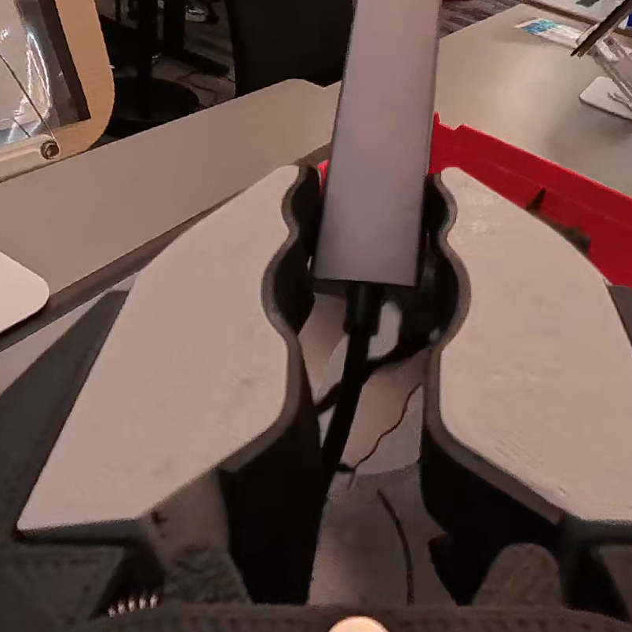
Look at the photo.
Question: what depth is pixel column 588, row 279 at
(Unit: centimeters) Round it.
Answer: About 9 cm.

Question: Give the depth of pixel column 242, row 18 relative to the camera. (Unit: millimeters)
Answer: About 963 mm.

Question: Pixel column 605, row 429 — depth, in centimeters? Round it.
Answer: About 7 cm.

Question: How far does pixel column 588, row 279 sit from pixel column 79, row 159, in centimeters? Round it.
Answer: About 65 cm.

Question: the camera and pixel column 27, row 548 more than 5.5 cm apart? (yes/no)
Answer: Yes.

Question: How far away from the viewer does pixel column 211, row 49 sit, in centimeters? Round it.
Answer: About 284 cm.

